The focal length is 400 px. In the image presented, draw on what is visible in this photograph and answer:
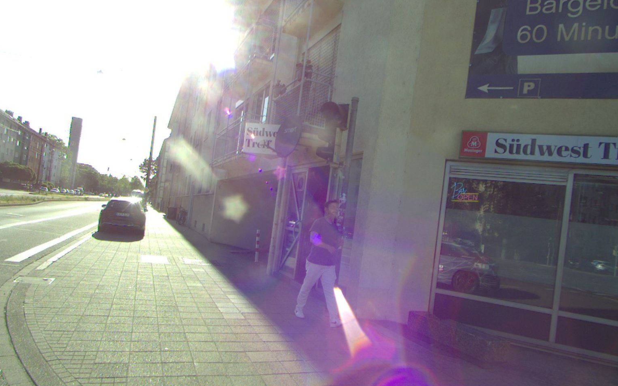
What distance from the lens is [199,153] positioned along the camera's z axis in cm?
2418

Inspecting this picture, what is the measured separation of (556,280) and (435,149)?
2.51m

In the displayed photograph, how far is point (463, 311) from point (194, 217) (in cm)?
1928

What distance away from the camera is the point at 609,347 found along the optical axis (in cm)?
565

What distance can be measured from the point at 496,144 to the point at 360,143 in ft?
6.71

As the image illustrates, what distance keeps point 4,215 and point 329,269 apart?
1748 centimetres

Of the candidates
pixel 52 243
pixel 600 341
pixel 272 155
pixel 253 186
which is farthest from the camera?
pixel 253 186

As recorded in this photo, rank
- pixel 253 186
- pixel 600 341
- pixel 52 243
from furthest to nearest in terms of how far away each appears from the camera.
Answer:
pixel 253 186, pixel 52 243, pixel 600 341

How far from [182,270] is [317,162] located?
3839mm

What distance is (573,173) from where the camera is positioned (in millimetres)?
6048

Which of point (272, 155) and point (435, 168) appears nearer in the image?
point (435, 168)

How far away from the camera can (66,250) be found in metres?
9.69

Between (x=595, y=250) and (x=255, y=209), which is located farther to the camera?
(x=255, y=209)

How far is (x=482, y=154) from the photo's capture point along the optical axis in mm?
6314

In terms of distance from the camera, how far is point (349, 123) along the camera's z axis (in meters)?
6.38

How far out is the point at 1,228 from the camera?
1222 centimetres

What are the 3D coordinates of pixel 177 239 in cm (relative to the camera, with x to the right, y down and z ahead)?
(-562, 190, 1668)

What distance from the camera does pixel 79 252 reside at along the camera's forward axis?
964 cm

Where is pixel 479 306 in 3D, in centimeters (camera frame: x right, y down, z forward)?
(258, 168, 626)

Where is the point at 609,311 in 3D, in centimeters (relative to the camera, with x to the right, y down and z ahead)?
(412, 157, 577)

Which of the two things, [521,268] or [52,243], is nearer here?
[521,268]

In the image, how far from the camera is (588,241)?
5946mm

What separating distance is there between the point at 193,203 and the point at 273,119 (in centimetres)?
1620
